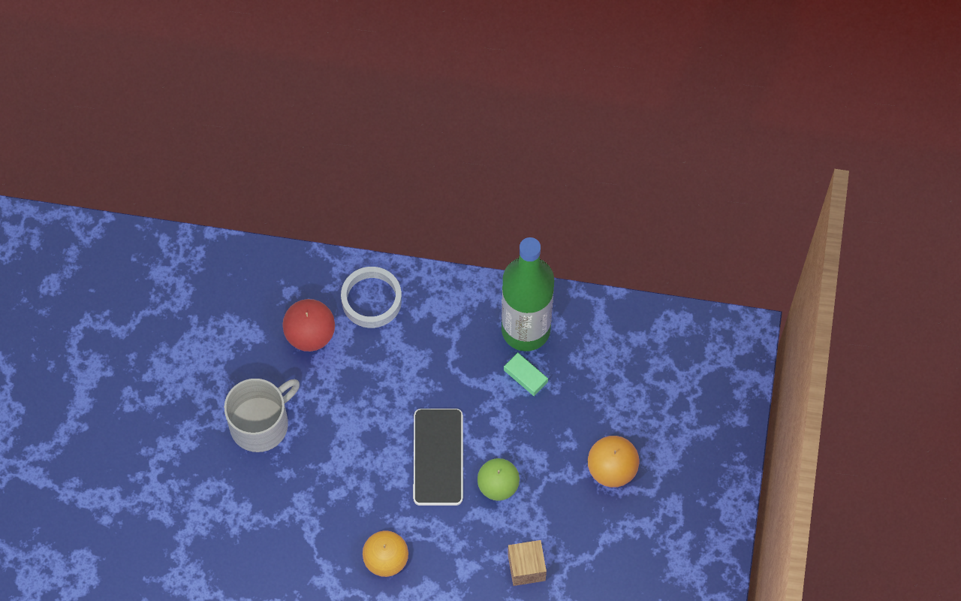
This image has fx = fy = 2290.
Q: What's the camera depth reading for the point at x=315, y=235? Roughly is fine.
A: It's roughly 4.4 m from the lens.
Q: For this image, determine the depth of the mug near x=258, y=413. Roughly is fine.
A: Close to 3.5 m.
Q: What distance is there between the mug near x=258, y=413 and the block near x=526, y=563? Roughly is fine.
A: About 0.5 m, straight-line.
Q: Camera distance of the point at x=947, y=91? Roughly is fine.
A: Roughly 4.6 m from the viewpoint.
Q: In this photo, does the block near x=526, y=563 lie less than 2 m from the point the shot was taken from?
A: No.
Q: What's the camera's distance to the phone near x=438, y=457? Roughly is fine.
A: Roughly 3.4 m from the viewpoint.
Q: does the point at x=500, y=260 exceed 8.1 m in distance from the camera
A: No.
